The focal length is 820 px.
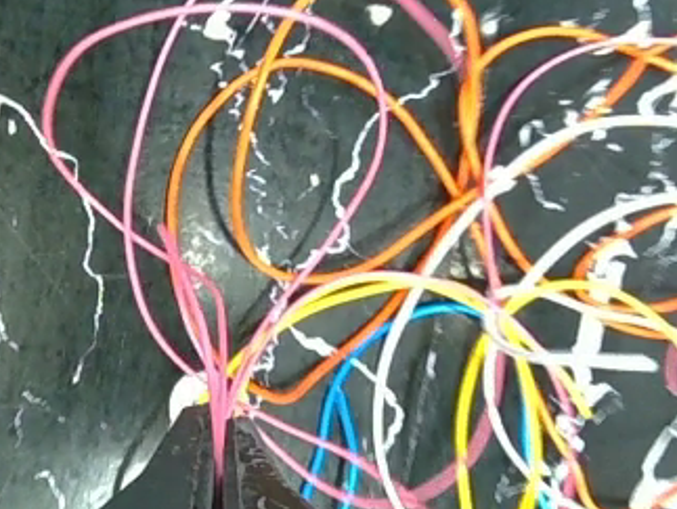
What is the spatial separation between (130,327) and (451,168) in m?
0.084

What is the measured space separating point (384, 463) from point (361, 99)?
88 millimetres

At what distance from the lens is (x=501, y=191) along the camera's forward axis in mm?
205

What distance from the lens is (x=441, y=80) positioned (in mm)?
198

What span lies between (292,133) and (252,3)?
29mm

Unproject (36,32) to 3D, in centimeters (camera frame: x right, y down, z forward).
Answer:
(-6.4, -4.7, 17.0)

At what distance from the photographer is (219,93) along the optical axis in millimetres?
182

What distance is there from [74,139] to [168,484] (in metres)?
0.097

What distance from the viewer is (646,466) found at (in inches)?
8.94

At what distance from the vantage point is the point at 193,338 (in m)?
0.185

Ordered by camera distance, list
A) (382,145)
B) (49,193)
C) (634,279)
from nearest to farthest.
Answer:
(49,193) → (382,145) → (634,279)

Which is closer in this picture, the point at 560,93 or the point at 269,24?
the point at 269,24

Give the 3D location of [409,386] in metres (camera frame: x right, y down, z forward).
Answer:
(0.017, 0.033, 0.204)

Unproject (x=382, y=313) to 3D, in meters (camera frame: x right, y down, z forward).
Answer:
(0.010, 0.014, 0.199)

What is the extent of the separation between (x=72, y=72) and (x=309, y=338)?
0.263 feet

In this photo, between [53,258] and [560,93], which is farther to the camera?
[560,93]

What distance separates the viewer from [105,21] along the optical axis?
0.174 meters

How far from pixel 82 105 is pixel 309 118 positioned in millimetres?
51

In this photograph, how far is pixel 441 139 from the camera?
0.653 ft

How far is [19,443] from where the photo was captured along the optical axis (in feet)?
0.579

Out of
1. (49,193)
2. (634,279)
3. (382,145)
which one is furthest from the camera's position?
(634,279)

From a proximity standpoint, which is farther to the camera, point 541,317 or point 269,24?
point 541,317

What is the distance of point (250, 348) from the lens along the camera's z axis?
18.6 cm
